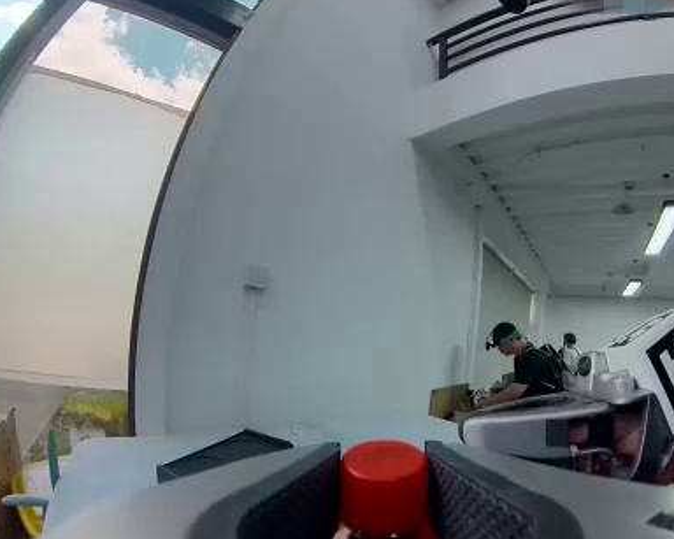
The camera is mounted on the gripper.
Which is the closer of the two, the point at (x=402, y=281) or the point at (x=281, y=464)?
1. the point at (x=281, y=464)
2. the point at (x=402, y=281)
1. the point at (x=281, y=464)
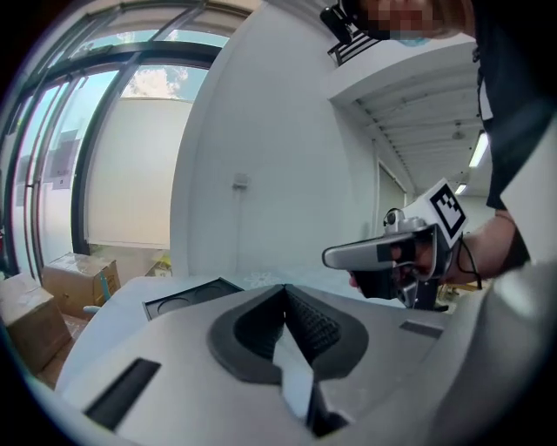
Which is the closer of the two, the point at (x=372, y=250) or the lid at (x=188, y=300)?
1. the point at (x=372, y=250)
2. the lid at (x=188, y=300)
1. the point at (x=372, y=250)
